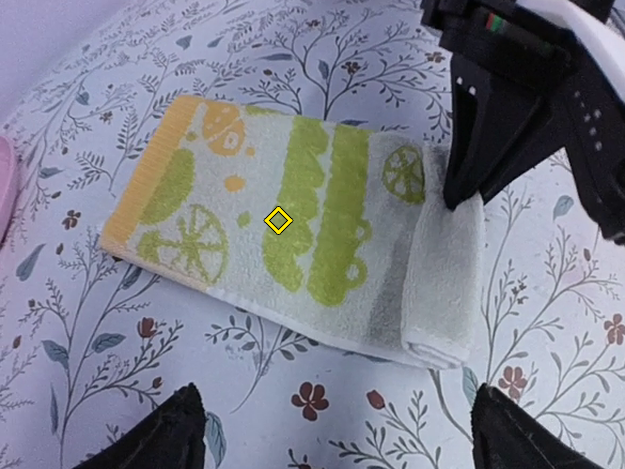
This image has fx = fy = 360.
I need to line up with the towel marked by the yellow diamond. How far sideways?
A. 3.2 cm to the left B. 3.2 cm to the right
A
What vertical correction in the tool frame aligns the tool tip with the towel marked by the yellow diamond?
0.8 cm up.
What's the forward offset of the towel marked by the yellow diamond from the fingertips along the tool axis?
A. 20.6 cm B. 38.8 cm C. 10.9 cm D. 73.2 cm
C
